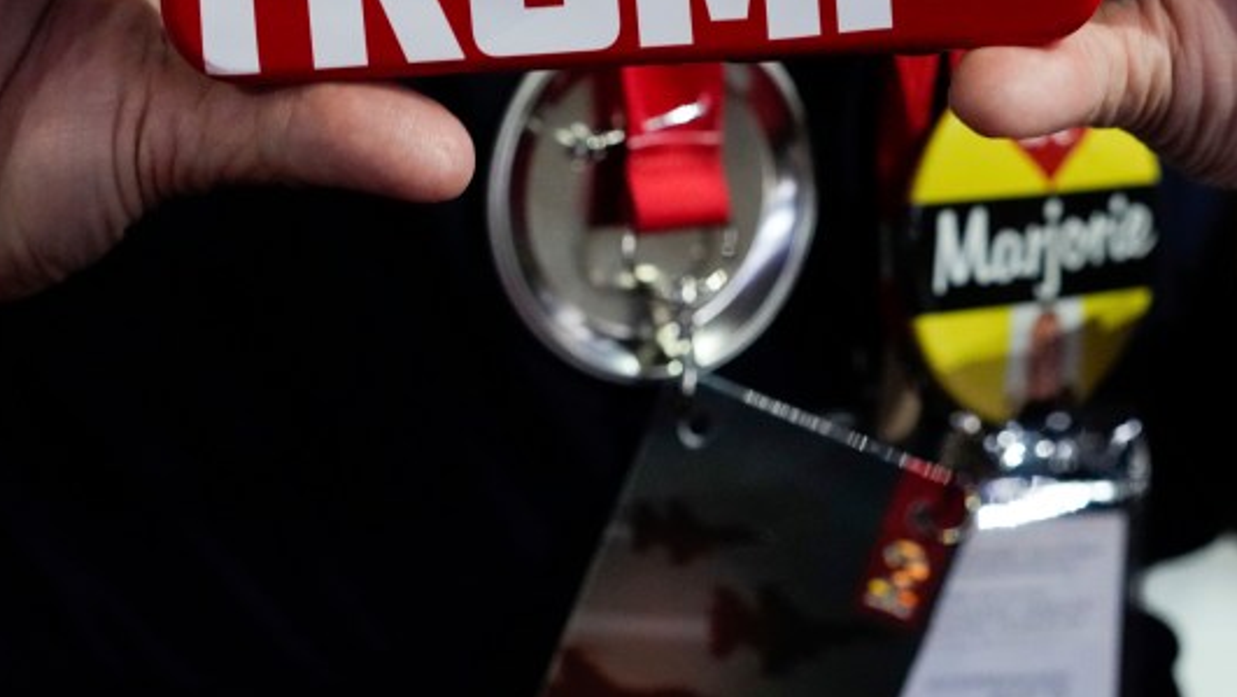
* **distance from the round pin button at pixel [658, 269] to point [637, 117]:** 1.4 in.
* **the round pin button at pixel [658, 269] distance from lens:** 26.8 in.
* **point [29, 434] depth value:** 27.3 in.
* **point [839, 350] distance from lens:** 27.8 in.
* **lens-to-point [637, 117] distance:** 26.0 in.
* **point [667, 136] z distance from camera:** 26.1 in.
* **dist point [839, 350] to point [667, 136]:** 2.8 in.
